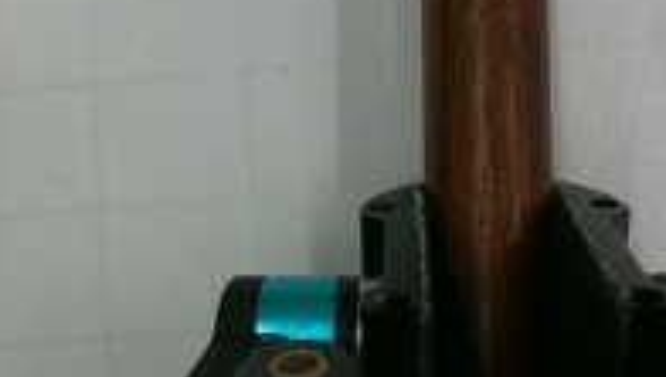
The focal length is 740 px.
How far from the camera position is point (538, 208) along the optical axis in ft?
0.272

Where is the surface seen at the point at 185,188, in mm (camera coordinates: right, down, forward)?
(-22, 0, 113)

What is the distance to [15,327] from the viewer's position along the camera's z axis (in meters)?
0.114

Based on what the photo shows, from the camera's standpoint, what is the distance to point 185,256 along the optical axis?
112 mm

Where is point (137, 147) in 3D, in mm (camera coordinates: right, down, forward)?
(-29, -6, 115)

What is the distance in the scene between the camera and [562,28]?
0.361 feet

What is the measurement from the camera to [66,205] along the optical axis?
0.379 feet

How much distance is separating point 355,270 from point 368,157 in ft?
0.055

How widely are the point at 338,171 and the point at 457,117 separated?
29 millimetres

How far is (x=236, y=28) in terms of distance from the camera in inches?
4.57

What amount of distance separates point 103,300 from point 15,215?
0.019 m

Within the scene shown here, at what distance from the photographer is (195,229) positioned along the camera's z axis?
0.112 metres

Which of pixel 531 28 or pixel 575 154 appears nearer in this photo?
pixel 531 28

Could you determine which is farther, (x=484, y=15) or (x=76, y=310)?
(x=76, y=310)

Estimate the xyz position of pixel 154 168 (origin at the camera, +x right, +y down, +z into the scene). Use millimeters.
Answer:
(-26, -3, 115)

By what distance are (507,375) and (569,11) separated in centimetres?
5.9

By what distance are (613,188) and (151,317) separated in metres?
0.071

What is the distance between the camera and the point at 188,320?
111 millimetres

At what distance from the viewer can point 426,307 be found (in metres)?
0.067

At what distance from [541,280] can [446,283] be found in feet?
0.036

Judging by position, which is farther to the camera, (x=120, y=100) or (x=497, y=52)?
(x=120, y=100)
